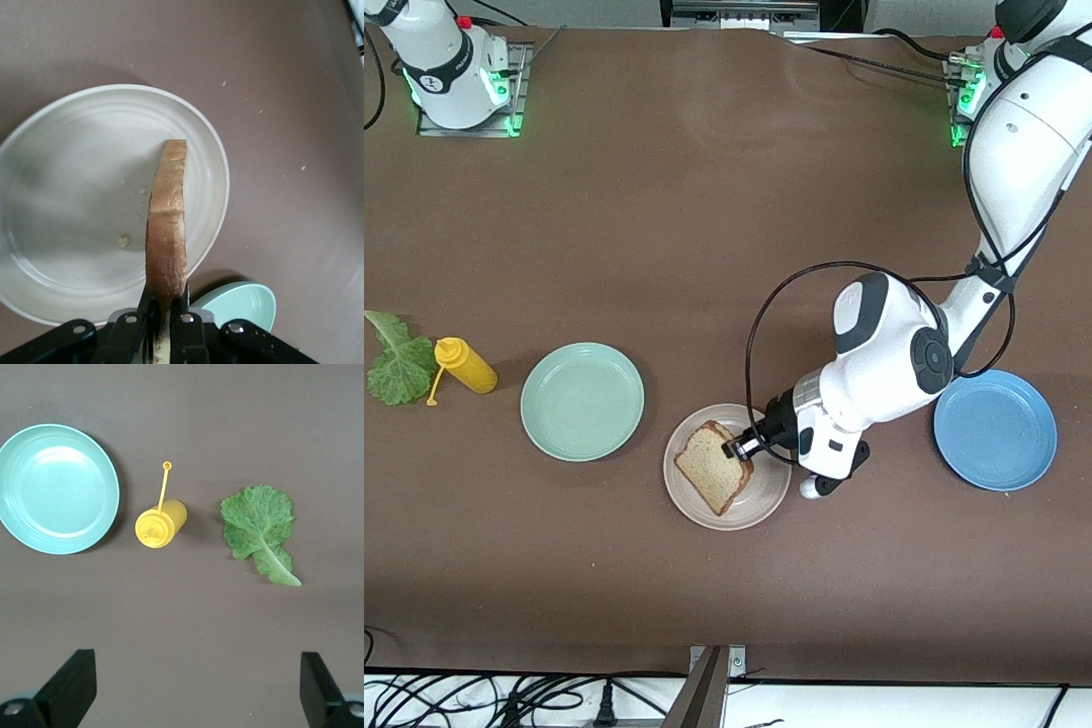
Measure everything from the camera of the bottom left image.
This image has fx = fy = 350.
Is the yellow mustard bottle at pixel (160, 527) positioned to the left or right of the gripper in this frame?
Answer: I'd say left.
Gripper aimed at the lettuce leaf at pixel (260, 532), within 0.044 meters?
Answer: no
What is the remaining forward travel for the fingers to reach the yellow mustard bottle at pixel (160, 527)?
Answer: Something like 25 centimeters.
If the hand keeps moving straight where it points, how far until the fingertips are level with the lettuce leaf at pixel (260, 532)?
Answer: Looks like 38 centimeters.
